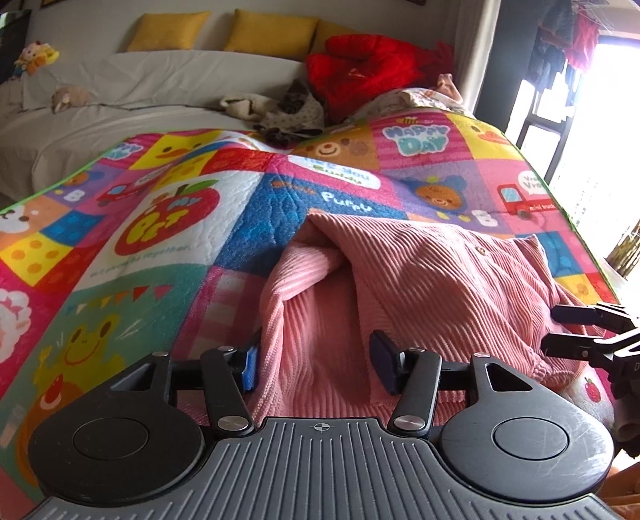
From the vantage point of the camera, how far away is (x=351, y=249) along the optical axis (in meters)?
0.21

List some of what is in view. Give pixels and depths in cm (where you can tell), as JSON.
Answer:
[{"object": "bright window", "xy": [600, 119]}, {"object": "pink corduroy garment", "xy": [420, 280], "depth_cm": 17.9}, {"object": "bright patchwork quilt", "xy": [159, 223], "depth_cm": 28.1}, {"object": "grey-covered sofa", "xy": [159, 80], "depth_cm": 103.7}]

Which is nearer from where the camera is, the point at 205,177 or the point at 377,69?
the point at 205,177

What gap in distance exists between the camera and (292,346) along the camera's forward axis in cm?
15.9

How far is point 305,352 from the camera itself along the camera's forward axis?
0.16 m

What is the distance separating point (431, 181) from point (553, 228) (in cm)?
25.1

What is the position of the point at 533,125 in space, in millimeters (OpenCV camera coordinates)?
(2412, -1569, 2479)

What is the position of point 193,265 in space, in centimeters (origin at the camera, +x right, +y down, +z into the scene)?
(-9.6, 0.1, 21.2)

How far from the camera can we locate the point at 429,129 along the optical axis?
1.909ft

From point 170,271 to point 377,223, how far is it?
163mm

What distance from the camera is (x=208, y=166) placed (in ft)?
1.30

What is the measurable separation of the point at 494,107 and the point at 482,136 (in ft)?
2.24

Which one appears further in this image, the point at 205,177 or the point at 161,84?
the point at 161,84

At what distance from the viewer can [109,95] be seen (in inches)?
40.31

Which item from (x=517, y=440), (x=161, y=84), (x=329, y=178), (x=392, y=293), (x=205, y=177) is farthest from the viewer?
(x=161, y=84)

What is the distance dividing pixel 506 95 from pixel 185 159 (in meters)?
1.29

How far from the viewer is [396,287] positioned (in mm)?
180

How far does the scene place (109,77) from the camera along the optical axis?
99.6cm
